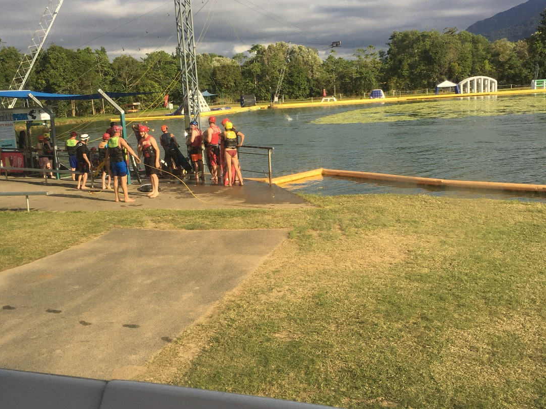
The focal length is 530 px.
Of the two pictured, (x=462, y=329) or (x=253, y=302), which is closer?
(x=462, y=329)

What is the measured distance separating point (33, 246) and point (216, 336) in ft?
14.8

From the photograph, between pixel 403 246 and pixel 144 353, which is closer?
pixel 144 353

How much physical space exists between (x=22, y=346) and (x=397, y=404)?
333cm

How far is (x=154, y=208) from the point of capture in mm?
10843

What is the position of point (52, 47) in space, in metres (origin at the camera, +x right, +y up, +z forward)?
(-29.79, 21.24, 71.17)

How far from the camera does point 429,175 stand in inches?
671

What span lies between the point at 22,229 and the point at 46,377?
6833 millimetres

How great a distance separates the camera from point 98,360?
14.6 feet

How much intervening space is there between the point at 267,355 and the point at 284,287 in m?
1.57

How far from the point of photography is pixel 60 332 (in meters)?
5.03

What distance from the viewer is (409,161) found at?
2113cm

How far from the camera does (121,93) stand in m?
15.8

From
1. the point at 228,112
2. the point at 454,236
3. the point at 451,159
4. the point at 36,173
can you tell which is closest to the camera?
the point at 454,236

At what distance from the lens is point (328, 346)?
4457 mm

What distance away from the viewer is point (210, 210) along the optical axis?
10.1 meters

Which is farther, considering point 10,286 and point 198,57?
point 198,57

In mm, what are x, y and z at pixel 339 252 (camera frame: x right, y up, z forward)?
(889, -641, 7039)

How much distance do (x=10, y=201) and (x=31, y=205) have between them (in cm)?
83

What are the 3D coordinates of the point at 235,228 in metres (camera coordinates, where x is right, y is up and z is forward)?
(-0.61, -0.39, 8.66)

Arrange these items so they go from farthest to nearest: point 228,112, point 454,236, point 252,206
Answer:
point 228,112
point 252,206
point 454,236

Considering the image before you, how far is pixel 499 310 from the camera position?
500 centimetres

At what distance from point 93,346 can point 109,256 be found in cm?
278
